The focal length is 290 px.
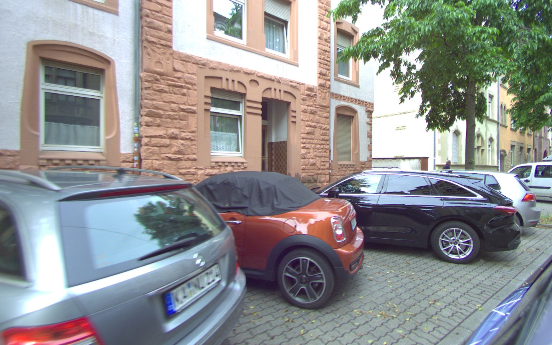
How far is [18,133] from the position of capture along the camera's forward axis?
18.9 feet

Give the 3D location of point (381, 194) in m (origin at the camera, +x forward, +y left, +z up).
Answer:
(5.03, -1.92, -0.43)

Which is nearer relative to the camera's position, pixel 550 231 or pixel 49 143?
pixel 49 143

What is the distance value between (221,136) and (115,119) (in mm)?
2954

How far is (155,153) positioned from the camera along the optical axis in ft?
23.5

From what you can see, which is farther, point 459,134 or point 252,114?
point 459,134

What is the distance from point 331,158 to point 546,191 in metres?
9.97

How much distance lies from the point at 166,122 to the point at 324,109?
6.04m

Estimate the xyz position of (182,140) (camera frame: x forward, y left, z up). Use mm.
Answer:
(7539, 2374, 729)

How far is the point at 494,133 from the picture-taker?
77.5ft

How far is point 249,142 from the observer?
29.1ft

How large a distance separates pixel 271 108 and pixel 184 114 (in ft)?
13.4

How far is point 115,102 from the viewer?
6798 mm

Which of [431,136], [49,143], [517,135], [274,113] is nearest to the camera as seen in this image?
[49,143]

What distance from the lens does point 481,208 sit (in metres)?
4.45

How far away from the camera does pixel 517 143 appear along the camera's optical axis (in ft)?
93.3

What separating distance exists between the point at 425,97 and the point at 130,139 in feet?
31.2

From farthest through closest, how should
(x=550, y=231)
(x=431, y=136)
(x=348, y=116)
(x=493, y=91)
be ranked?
1. (x=493, y=91)
2. (x=431, y=136)
3. (x=348, y=116)
4. (x=550, y=231)

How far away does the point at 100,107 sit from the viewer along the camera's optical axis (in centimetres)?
681

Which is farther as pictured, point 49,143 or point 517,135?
point 517,135

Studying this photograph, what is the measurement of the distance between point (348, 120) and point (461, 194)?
8.18 meters

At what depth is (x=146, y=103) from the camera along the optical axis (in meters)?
7.03

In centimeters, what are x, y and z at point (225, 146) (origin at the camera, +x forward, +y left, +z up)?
(881, 145, 69)
